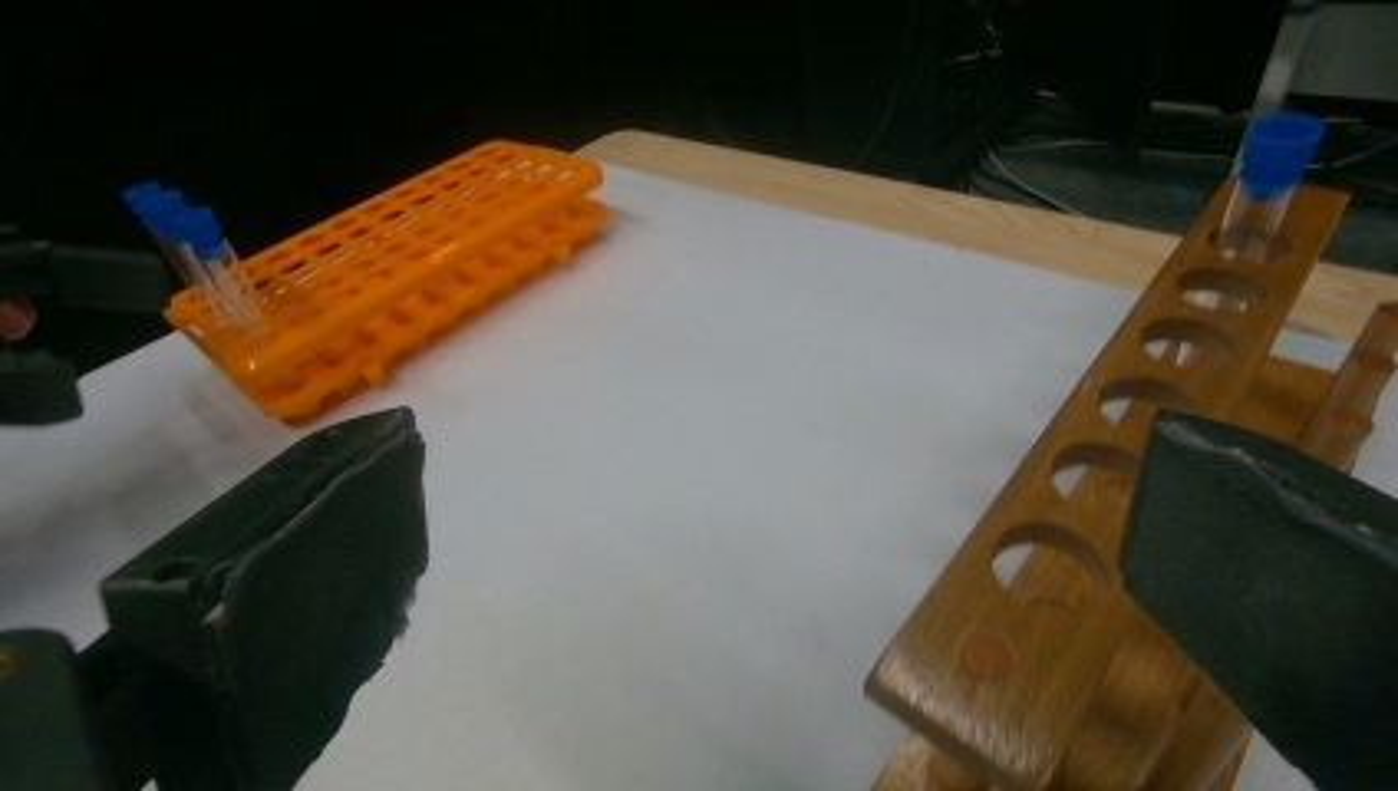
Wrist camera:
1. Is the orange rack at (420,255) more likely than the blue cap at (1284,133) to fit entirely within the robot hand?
no
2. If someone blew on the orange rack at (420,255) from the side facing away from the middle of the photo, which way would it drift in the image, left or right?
right
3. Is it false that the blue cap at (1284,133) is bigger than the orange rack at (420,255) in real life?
yes
